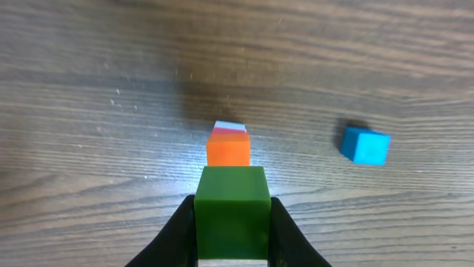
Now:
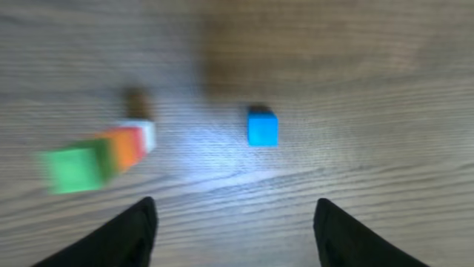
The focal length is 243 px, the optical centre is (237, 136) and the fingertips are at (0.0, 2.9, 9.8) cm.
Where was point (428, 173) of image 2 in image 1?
out of view
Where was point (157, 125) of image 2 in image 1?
[247, 129]
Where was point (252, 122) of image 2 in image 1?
[362, 136]
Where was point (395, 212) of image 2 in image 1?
out of view
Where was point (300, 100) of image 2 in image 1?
[402, 119]
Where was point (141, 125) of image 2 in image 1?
[240, 127]
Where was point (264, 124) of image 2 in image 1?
[374, 141]
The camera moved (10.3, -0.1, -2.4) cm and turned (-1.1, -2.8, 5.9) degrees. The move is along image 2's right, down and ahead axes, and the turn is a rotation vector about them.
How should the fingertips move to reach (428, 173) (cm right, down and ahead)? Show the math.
Same point in image 1: out of view, so can't triangulate
Depth by eye: about 26.4 cm
Right of the camera: about 21.1 cm
Down from the camera: about 4.1 cm
Offset = (right, down, depth) - fingertips = (21.1, 4.1, 26.4) - (0.0, 2.9, 9.8) = (21.1, 1.2, 16.6) cm
Between the fingers? no
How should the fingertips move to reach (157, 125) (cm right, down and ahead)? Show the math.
Same point in image 1: (247, 129)
Lens distortion: small
With the camera's turn undone = (247, 129) rotated by (1.1, 2.8, -5.9) degrees = (258, 123)
Parallax in x = 258 - 157 = 101 px
Pixels from centre = 258 - 237 = 21 px
Depth = (focal length * move right - pixels from centre * move ahead) / parallax = (243 * 10.3 - 21 * (-2.4)) / 101 = (2502.9 - (-50.4)) / 101 = 2553.3 / 101 = 25.3 cm
Right of the camera = (x - centre x) * depth / focal length = (157 - 237) * 25.3 / 243 = -8.3 cm
Down from the camera = (y - centre y) * depth / focal length = (125 - 136) * 25.3 / 243 = -1.1 cm
Offset = (right, down, depth) - fingertips = (-8.3, -1.1, 25.3) - (0.0, 2.9, 9.8) = (-8.3, -4.0, 15.5) cm
Between the fingers? no
